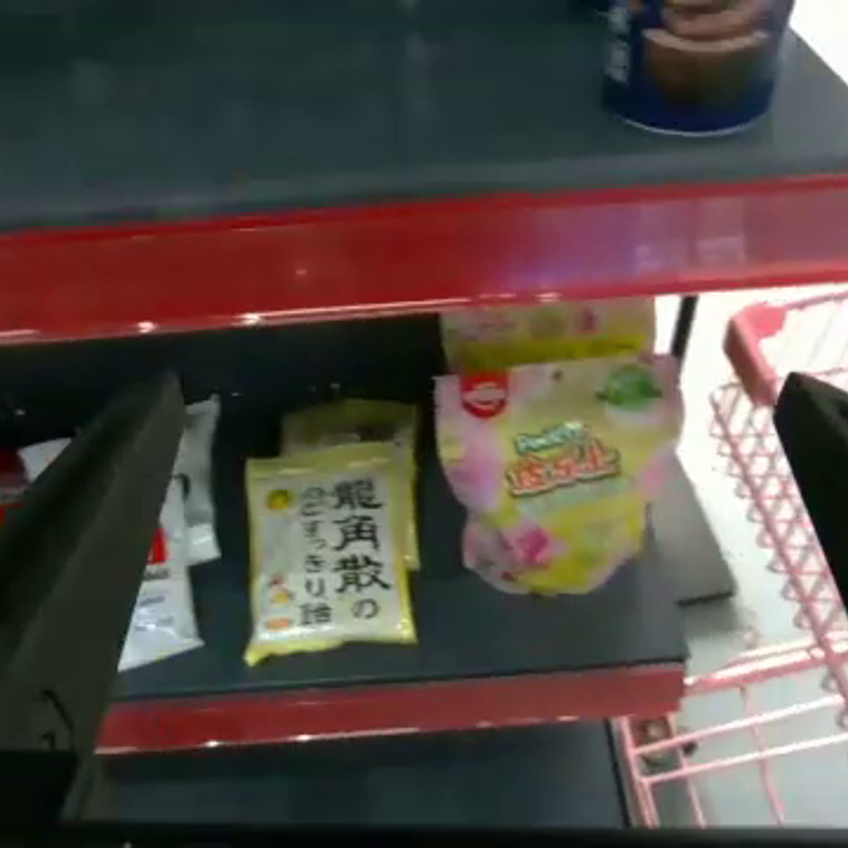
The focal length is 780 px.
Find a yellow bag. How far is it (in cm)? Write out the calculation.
Position in the image: (328, 495)
Edges: (253, 553), (415, 553)
Apparent size = 415 - 253 = 162 px
Physical size ≈ 13.3 cm
Distance from the camera = focal length × physical size / apparent size = 780 × 13.3 / 162 = 64.0 cm
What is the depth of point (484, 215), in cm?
27.8
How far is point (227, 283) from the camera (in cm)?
28.6
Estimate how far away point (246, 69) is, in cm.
35.9
